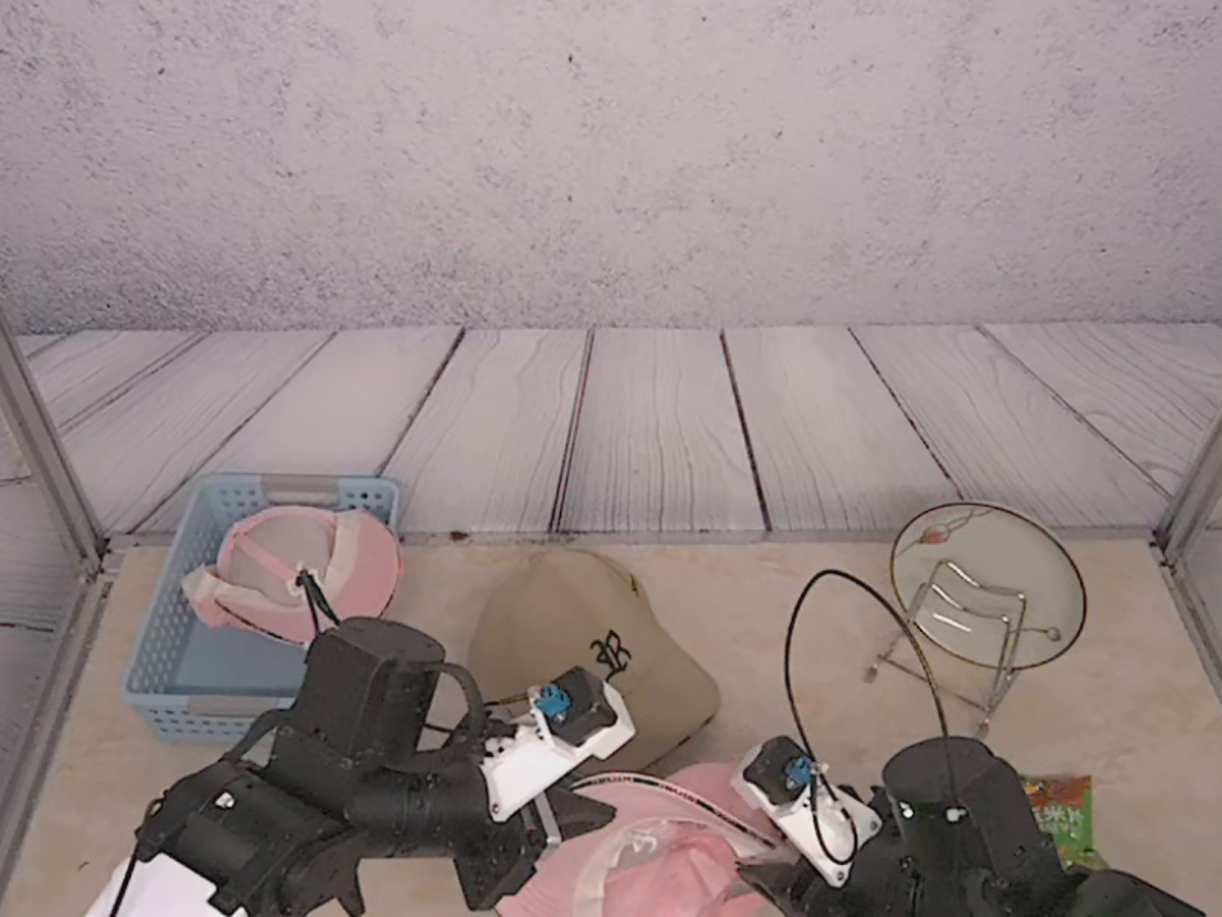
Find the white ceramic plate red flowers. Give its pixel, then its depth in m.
(987, 588), 1.013 m
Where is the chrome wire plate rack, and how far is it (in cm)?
(964, 640), 109.2 cm
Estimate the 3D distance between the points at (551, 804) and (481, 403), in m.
0.589
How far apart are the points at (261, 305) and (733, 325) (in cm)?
43.7
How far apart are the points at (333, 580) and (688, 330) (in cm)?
41.2
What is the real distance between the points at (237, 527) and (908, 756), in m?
0.762
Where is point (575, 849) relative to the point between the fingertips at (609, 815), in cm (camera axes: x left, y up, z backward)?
2.1, -1.9, 1.1
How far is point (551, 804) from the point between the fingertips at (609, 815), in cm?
8.0
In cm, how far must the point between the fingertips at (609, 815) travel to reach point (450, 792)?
12.9
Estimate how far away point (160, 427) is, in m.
1.166
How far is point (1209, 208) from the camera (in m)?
0.988
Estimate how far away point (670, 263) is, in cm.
103.1
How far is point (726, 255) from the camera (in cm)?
102.2
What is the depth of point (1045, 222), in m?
0.997
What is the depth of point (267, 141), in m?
0.947
